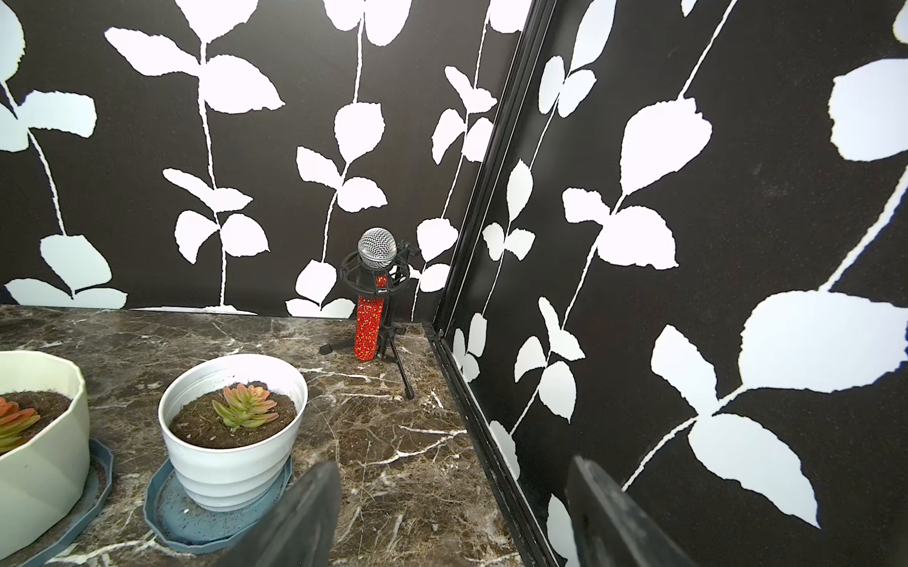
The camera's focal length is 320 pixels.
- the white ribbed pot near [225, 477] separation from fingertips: 31.7 cm
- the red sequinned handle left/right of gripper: left
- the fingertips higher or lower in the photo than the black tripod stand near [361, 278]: lower
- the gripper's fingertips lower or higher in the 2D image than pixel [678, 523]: higher
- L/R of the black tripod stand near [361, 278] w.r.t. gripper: left
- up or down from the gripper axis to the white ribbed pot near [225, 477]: down
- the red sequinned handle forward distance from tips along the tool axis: 36.3 cm
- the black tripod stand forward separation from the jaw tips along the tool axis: 34.3 cm
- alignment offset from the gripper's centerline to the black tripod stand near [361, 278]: left 12.7 cm and down 9.6 cm
